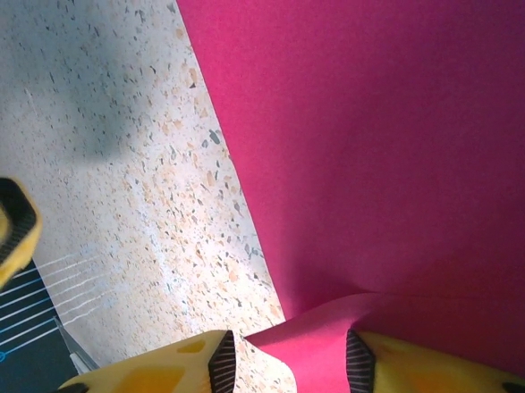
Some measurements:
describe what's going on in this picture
a large, flat, deep pink sheet that looks like paper or thin fabric lies on a pale speckled surface, with its lower edge folded or lifted between two yellow gripper fingers. at the lower left there's a dark object with light lines on it, and another yellow and black piece pokes in from the left edge.

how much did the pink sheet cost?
can't tell from the photo

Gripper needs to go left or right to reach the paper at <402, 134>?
right

